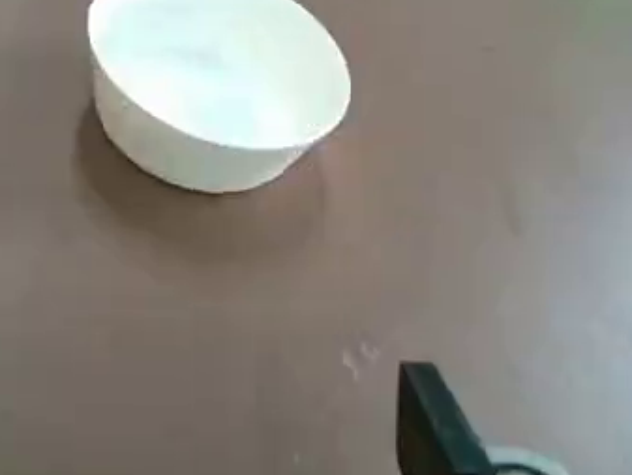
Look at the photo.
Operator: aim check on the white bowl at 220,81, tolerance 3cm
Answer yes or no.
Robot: No
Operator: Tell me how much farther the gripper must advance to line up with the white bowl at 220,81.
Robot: 21cm forward.
